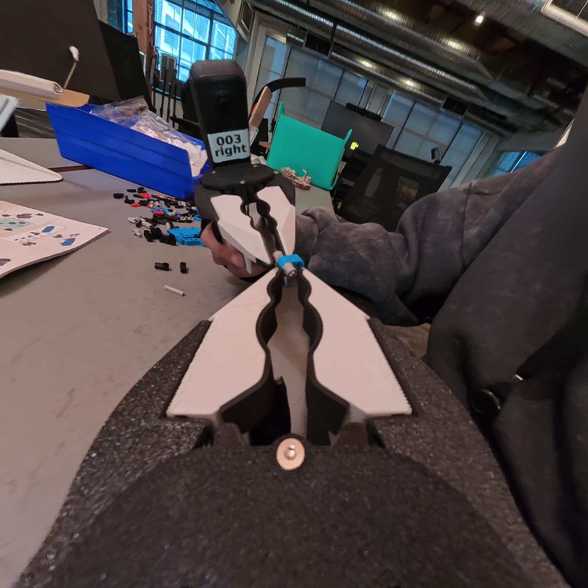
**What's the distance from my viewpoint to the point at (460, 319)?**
33.5cm.

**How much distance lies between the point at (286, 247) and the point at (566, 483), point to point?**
32.3cm.

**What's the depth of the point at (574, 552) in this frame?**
20.3cm.

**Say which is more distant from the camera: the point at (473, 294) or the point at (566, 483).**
The point at (473, 294).

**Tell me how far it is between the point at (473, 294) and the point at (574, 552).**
24.9cm.

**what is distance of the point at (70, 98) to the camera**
38.3cm.

